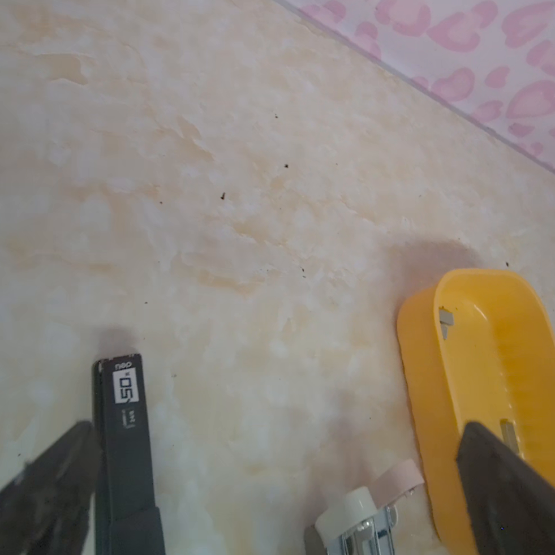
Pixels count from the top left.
Query: In comparison with the white label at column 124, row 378, is the yellow tray at column 490, row 376 positioned left or right in the photo?
Result: right
Query: If the robot picked up the yellow tray at column 490, row 376 and set it down at the white label, would the object move farther from the camera or closer to the camera?
Result: closer
